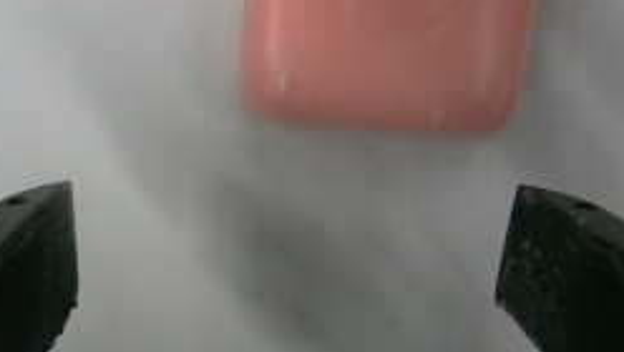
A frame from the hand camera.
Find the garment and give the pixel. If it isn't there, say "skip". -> skip
Find the soap bar and give the pixel. If it isn't there, say "skip". -> x=396, y=3
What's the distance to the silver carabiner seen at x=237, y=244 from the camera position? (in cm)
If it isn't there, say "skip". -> skip
